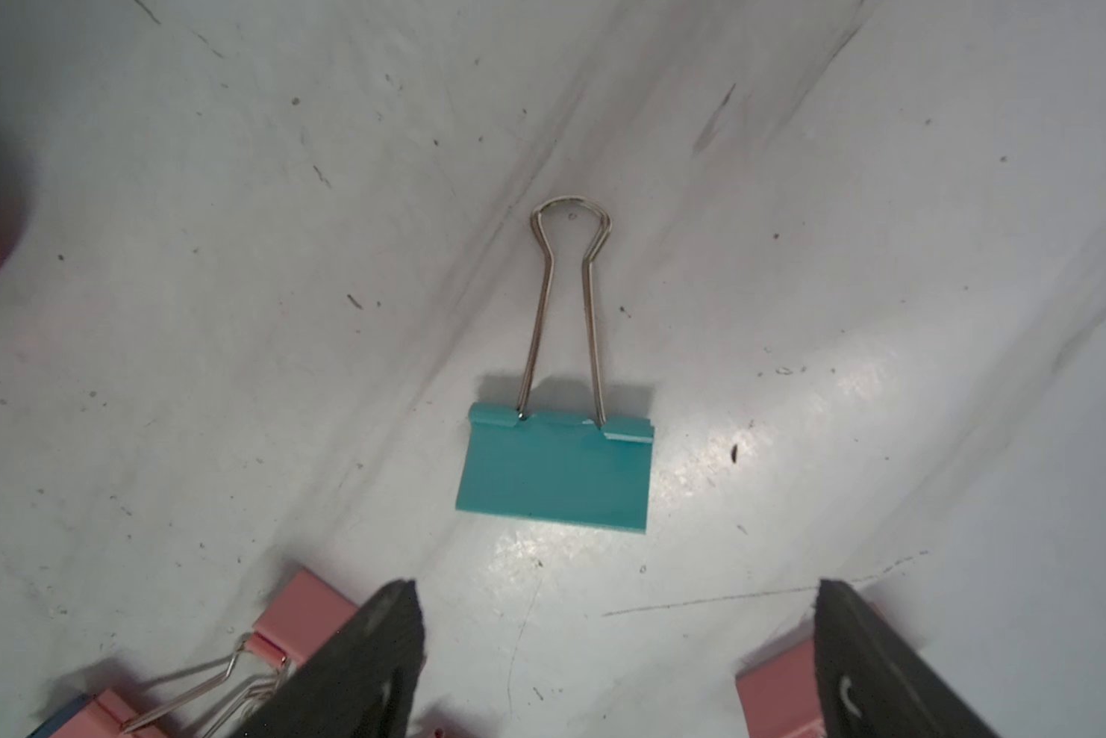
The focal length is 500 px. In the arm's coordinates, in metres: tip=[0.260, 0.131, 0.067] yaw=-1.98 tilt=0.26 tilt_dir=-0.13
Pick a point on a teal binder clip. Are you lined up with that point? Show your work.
Teal binder clip: pixel (557, 467)
Going straight down, the gripper lands at: (631, 500)
Gap right in the image ≈ -0.020 m
Gap up in the image ≈ 0.006 m
Image right, in the arm's axes = (cos(yaw), sin(yaw)) = (cos(-1.98), sin(-1.98)) = (-0.398, -0.917)
Image up, in the arm's axes = (-sin(yaw), cos(yaw)) = (0.917, -0.398)
Move = gap right * image right + gap up * image up = -0.020 * (-0.398, -0.917) + 0.006 * (0.917, -0.398) = (0.013, 0.016) m
New position = tip + move = (0.260, 0.131) + (0.013, 0.016) = (0.273, 0.147) m
Distance to move = sqrt(0.013^2 + 0.016^2) = 0.021 m
Lined up (within 0.02 m)? 0.021 >= 0.02, so no
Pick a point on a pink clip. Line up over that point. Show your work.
Pink clip: pixel (777, 688)
Going straight down, the gripper lands at: (631, 500)
Gap right in the image ≈ 0.043 m
Gap up in the image ≈ -0.060 m
Image right, in the arm's axes = (cos(yaw), sin(yaw)) = (cos(-1.98), sin(-1.98)) = (-0.398, -0.917)
Image up, in the arm's axes = (-sin(yaw), cos(yaw)) = (0.917, -0.398)
Move = gap right * image right + gap up * image up = 0.043 * (-0.398, -0.917) + (-0.060) * (0.917, -0.398) = (-0.072, -0.016) m
New position = tip + move = (0.260, 0.131) + (-0.072, -0.016) = (0.188, 0.115) m
Distance to move = sqrt((-0.072)^2 + (-0.016)^2) = 0.074 m
Already lined up (within 0.02 m)? 0.074 >= 0.02, so no
